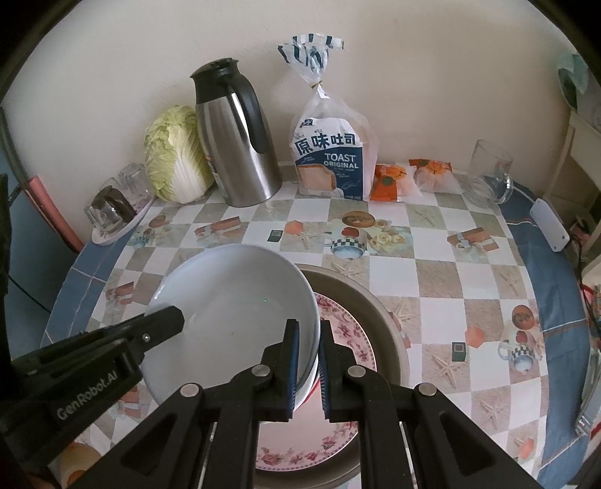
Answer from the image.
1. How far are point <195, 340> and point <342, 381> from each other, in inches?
~4.7 inches
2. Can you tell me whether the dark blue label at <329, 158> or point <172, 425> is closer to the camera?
point <172, 425>
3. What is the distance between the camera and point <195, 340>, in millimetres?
~146 millimetres
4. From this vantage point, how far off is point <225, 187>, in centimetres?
~39.2 centimetres
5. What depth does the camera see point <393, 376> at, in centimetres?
~16.8 centimetres
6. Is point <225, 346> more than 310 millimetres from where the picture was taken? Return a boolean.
false
